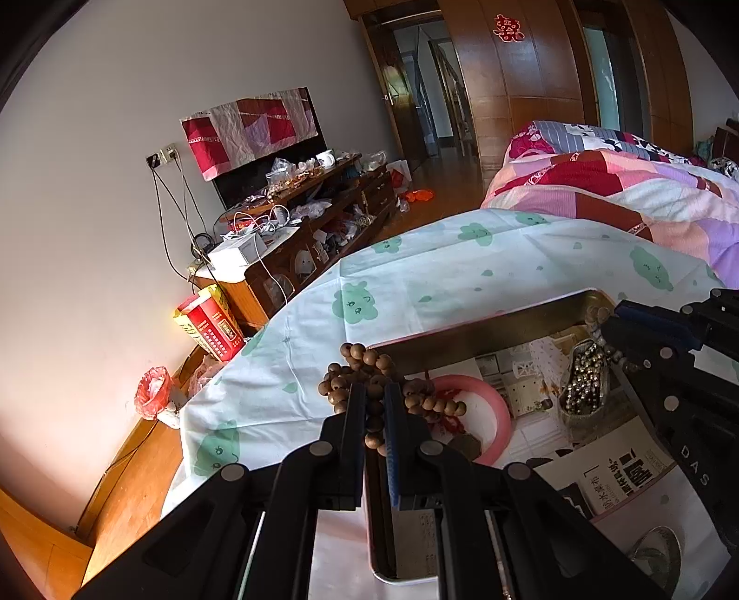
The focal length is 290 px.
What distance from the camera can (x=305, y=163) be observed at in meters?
1.39

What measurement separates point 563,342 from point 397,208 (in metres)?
2.07

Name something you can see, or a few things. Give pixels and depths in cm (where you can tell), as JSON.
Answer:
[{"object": "pink bangle", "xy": [499, 412]}, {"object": "gold metal tin", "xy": [485, 328], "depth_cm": 19.1}]

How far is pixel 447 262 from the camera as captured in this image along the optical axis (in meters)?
0.32

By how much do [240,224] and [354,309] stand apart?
3.997 feet

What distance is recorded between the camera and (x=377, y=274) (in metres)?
0.33

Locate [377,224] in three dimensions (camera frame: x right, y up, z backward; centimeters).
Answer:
(5.4, 50.7, -186.8)

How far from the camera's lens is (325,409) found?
0.21 meters

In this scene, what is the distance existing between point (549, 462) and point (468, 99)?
315.6 centimetres

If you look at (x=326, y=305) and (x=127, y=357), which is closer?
(x=326, y=305)

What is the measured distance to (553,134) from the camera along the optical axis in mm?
895

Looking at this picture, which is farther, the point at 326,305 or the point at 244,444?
the point at 326,305

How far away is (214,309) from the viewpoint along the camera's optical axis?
3.706 feet

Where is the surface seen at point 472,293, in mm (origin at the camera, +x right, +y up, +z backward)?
(103, 8, -274)

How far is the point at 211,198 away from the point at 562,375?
155.4 cm

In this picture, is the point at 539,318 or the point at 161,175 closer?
the point at 539,318

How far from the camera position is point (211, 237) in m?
1.28

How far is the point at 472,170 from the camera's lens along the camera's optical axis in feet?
9.33
